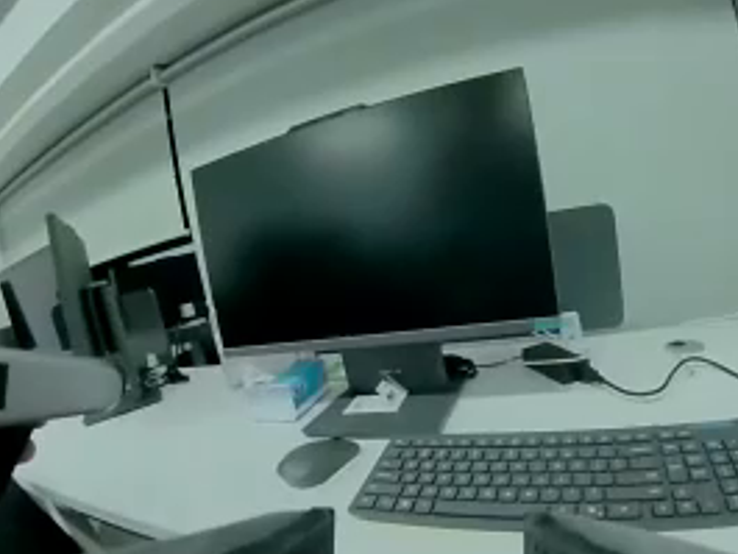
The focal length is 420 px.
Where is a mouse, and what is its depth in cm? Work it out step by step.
Pixel: (316, 455)
Edge pixels: (286, 484), (341, 440)
Span in the image = sqrt((341 - 286)^2 + (484 - 440)^2) = 70 px
True span ≈ 8.6 cm
Depth = focal length * true span / span in the image = 420 * 8.6 / 70 = 51.6 cm
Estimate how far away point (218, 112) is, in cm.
121.2
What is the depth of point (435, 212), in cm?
51.7
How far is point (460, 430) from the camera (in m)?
0.532
